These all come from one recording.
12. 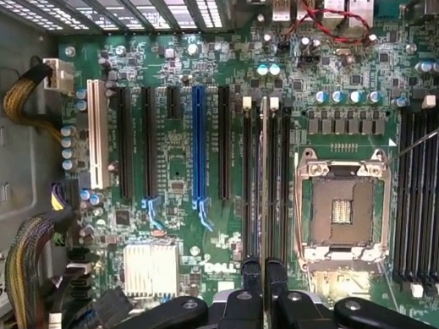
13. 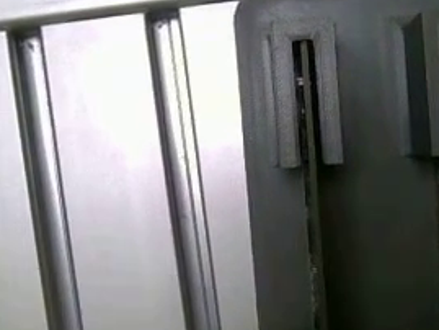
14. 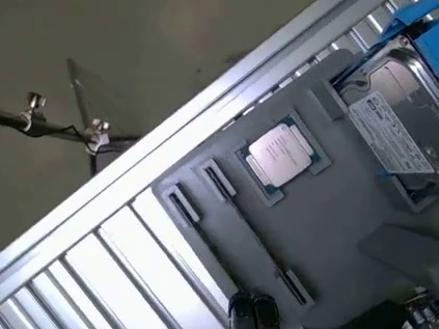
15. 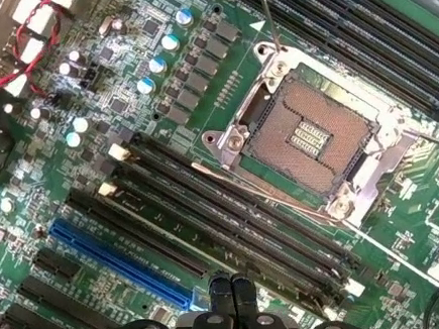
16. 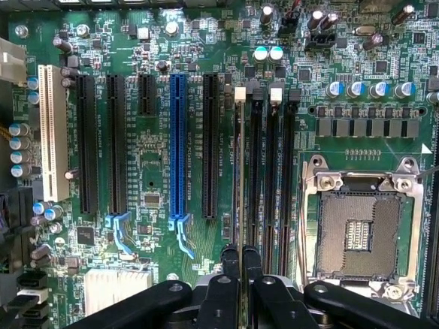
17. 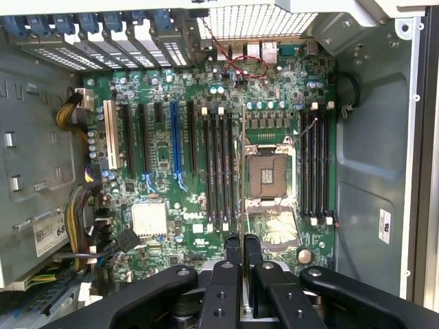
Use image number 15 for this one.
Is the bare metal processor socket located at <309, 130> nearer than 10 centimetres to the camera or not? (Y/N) N
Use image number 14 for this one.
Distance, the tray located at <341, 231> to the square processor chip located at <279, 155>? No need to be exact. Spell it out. Eight centimetres
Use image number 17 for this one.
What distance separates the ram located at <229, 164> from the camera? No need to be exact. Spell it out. Thirty-five centimetres
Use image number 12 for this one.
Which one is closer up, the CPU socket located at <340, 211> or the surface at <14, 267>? The surface at <14, 267>
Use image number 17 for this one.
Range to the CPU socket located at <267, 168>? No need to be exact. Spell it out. Thirty-five centimetres
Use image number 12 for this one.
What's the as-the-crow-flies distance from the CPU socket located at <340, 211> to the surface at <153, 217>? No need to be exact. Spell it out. Fifteen centimetres
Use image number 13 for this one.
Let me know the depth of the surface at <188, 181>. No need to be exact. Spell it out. Nineteen centimetres
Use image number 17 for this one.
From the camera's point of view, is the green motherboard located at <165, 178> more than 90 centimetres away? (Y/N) N
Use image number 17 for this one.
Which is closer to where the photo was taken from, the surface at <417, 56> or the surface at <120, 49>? The surface at <417, 56>
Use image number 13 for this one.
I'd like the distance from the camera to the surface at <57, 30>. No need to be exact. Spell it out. Nineteen centimetres
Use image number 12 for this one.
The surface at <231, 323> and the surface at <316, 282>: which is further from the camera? The surface at <316, 282>
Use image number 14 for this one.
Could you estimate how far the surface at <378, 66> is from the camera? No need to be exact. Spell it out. Twenty-three centimetres
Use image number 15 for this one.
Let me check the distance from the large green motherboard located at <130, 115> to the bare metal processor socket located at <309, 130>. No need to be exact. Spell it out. Ten centimetres
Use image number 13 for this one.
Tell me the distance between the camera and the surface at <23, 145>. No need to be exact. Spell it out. Nineteen centimetres
